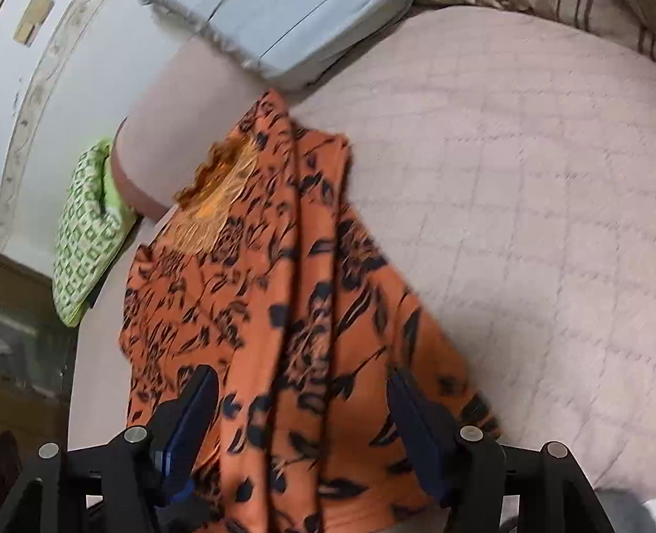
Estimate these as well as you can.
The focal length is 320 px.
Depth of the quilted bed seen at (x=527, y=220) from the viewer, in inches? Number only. 6.9
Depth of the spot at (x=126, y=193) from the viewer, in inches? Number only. 26.9
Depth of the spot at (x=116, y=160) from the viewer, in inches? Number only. 25.9
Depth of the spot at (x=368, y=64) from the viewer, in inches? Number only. 15.1
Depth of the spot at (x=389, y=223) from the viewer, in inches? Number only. 9.9
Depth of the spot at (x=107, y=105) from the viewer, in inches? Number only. 28.7
